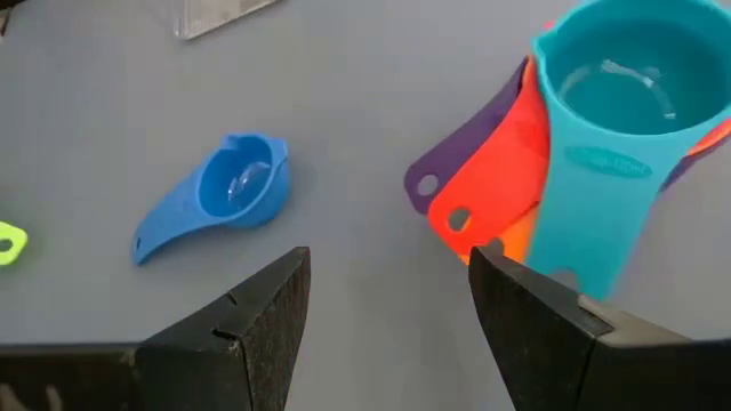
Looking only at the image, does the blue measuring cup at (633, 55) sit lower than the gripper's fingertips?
No.

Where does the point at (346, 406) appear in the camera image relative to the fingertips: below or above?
The point at (346, 406) appears below the fingertips in the camera image.

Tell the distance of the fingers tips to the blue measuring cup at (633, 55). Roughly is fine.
It's 6 in.

